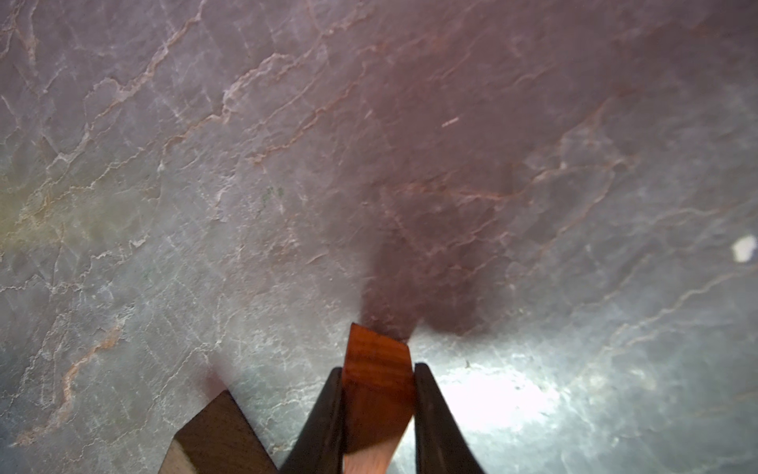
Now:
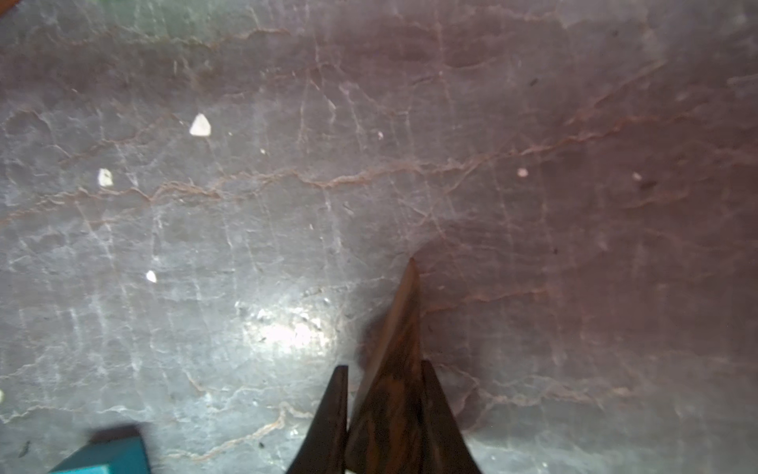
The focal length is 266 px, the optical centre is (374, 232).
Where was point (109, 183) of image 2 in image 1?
out of view
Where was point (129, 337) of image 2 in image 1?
out of view
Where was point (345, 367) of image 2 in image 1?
moved
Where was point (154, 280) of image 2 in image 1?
out of view
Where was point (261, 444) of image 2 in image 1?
out of view
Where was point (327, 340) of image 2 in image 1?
out of view
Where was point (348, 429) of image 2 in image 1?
on the gripper
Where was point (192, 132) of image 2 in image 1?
out of view
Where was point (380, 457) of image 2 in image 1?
on the gripper
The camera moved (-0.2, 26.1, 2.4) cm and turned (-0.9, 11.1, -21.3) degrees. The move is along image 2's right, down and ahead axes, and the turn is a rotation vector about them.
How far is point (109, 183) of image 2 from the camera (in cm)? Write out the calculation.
Match in image 1: out of view, so can't triangulate
Estimated depth ~ 11.3 cm
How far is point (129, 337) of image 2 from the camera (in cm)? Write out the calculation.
Match in image 1: out of view, so can't triangulate
Estimated depth ~ 11.7 cm
